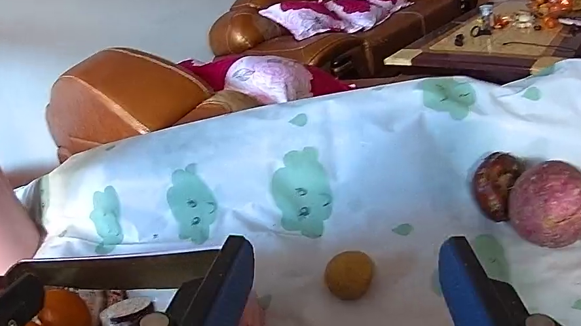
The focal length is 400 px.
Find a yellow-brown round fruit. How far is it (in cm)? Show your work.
Location: (348, 273)
Edge pixels: (324, 275), (373, 275)
Size in pixels = 373 − 324 = 49 px
Physical size ≈ 2.6 cm
Depth = focal length × physical size / size in pixels = 400 × 2.6 / 49 = 21.2 cm
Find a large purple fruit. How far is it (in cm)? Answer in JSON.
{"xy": [552, 199], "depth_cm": 18.4}
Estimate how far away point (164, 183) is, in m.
0.296
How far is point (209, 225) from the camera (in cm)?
28.7
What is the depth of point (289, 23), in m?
2.331
